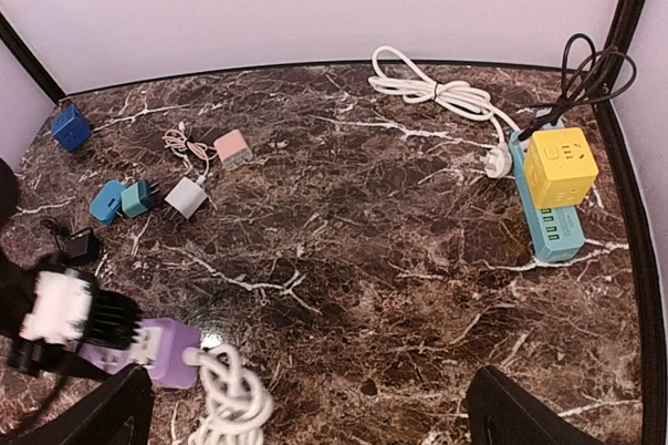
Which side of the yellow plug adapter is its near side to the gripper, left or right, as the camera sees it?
left
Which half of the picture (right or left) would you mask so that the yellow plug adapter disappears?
right
